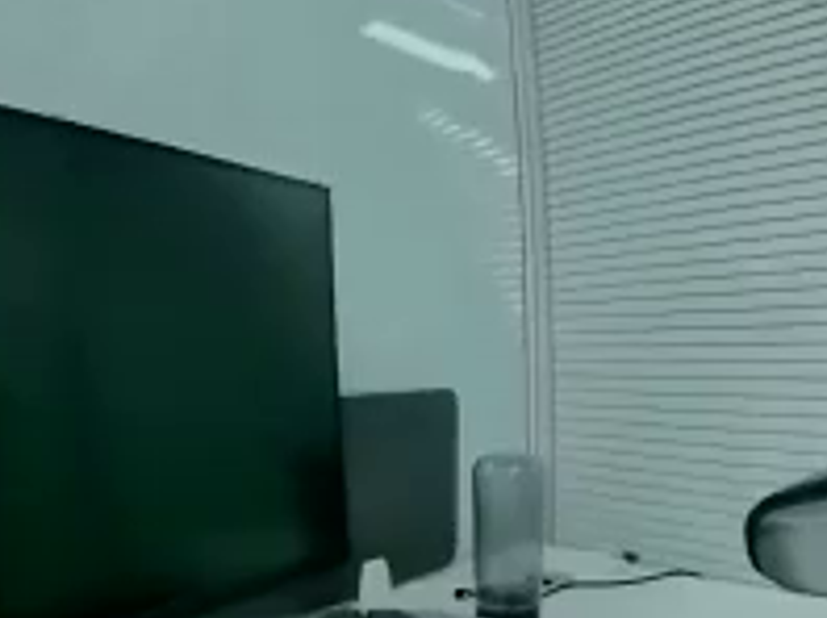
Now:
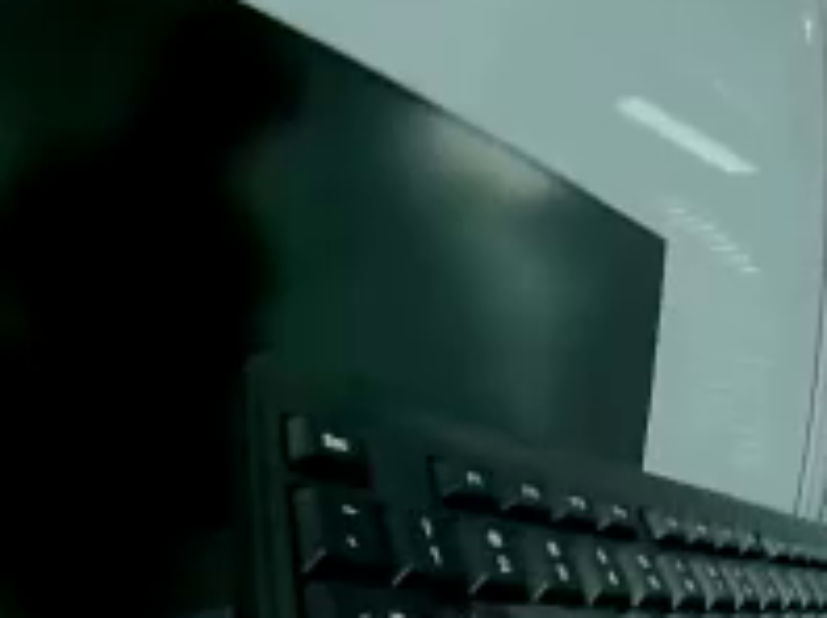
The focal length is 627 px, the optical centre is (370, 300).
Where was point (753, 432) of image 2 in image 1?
[486, 328]
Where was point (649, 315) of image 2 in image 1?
[324, 257]
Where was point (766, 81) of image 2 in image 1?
[456, 10]
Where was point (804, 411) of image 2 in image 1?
[532, 301]
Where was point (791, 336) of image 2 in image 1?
[508, 237]
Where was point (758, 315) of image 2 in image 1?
[471, 225]
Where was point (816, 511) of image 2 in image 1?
[561, 385]
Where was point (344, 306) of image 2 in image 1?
[20, 317]
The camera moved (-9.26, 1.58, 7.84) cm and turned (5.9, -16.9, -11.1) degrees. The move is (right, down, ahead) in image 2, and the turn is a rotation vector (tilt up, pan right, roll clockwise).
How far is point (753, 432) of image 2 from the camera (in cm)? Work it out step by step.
Match in image 1: (486, 328)
Lens distortion: too large to triangulate
Depth by eye ≈ 73.4 cm
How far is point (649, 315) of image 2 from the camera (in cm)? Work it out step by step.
Match in image 1: (324, 257)
Lens distortion: too large to triangulate
Depth by eye ≈ 50.3 cm
